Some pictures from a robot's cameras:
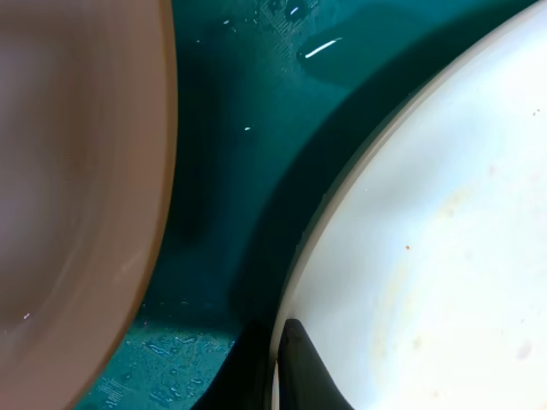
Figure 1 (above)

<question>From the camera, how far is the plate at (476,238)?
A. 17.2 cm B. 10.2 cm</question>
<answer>B</answer>
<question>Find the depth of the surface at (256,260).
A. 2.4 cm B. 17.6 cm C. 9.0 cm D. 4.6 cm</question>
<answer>C</answer>
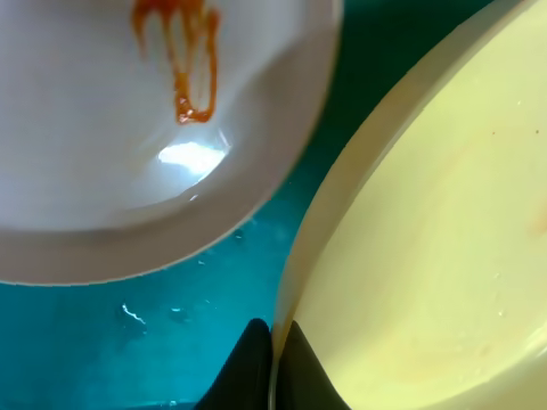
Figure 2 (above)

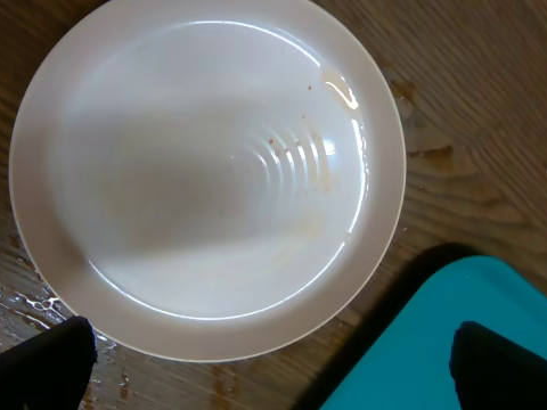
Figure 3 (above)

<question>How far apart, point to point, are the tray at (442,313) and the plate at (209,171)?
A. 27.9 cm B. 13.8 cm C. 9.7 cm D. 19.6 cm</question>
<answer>D</answer>
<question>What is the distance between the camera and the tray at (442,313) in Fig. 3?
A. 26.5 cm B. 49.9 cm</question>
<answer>A</answer>
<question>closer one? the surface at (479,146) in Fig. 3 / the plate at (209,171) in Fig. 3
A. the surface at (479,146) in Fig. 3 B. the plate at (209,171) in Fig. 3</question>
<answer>B</answer>
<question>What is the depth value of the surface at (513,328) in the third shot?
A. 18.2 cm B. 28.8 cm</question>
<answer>B</answer>
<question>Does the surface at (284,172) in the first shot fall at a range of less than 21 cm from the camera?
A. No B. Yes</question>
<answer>B</answer>
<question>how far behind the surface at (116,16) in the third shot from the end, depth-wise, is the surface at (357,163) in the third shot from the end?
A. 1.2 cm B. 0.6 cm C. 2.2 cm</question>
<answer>C</answer>
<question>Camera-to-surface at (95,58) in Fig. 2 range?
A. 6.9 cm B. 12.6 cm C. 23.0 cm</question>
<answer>B</answer>
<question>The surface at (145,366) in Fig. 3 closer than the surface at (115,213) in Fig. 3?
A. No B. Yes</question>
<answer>A</answer>
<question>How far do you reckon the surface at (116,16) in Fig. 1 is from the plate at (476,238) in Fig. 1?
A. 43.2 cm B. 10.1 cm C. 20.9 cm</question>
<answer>B</answer>
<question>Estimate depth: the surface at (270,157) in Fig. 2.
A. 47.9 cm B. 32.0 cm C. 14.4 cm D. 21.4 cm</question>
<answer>C</answer>
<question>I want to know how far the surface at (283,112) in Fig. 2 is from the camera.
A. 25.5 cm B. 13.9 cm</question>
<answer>B</answer>
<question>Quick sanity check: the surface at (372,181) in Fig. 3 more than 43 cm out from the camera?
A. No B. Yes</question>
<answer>A</answer>
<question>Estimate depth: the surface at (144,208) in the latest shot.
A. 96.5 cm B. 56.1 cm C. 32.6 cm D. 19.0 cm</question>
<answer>D</answer>
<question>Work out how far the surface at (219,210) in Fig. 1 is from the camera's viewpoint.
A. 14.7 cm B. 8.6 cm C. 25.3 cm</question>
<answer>B</answer>
